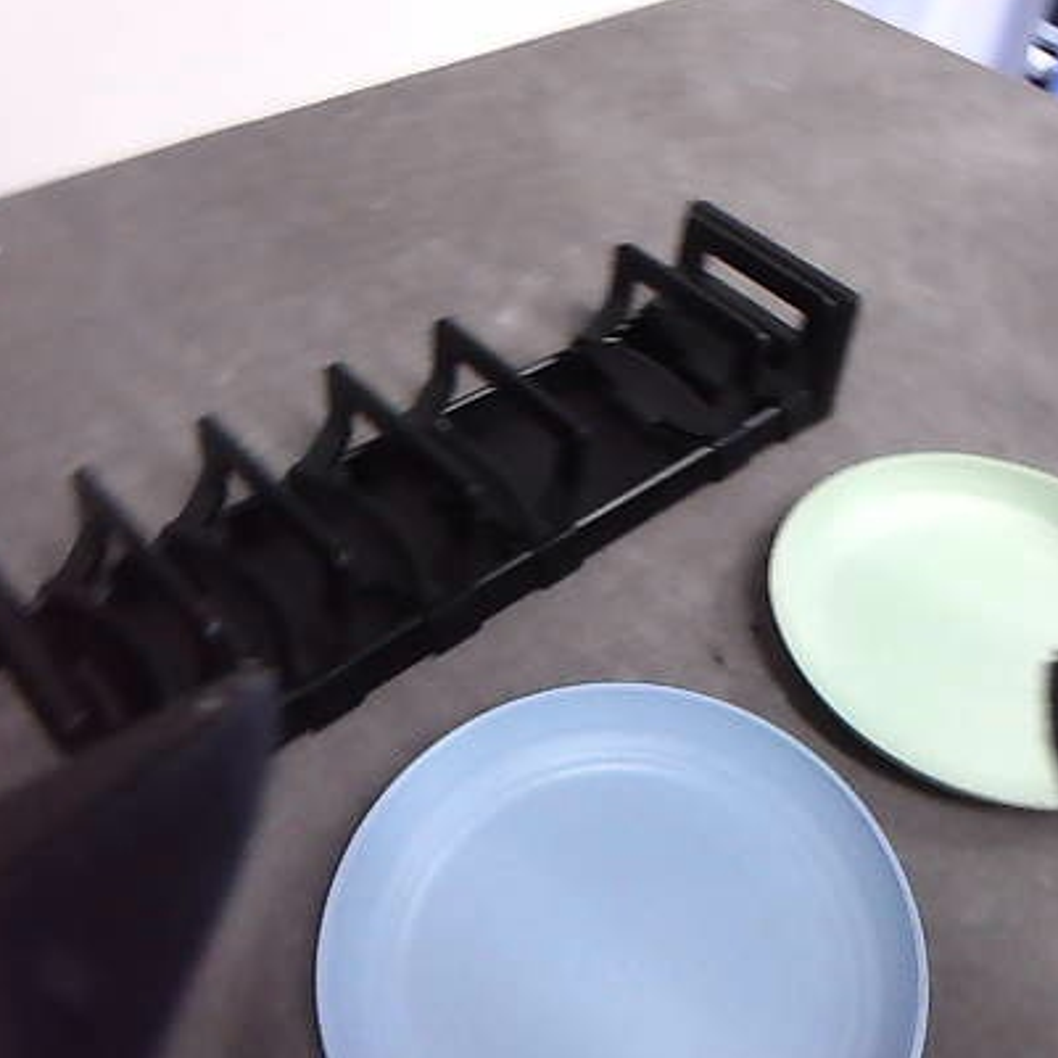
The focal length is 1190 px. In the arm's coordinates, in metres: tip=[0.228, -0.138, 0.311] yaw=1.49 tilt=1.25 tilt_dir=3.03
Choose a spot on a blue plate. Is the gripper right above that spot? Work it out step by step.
Blue plate: pixel (618, 887)
Spot straight below the gripper: below the picture
Gap right in the picture ≈ 0.008 m
Gap up in the picture ≈ 0.151 m
Picture right, in the arm's axes = (cos(yaw), sin(yaw)) = (cos(1.49), sin(1.49)) = (0.081, 0.997)
Picture up, in the arm's axes = (-sin(yaw), cos(yaw)) = (-0.997, 0.081)
Move = gap right × picture right + gap up × picture up = 0.008 × (0.081, 0.997) + 0.151 × (-0.997, 0.081) = (-0.150, 0.020) m
New position = tip + move = (0.228, -0.138) + (-0.150, 0.020) = (0.078, -0.118) m
Distance to move = √((-0.150)² + 0.020²) = 0.151 m
Lined up (within 0.02 m)? 0.151 ≥ 0.02, so no
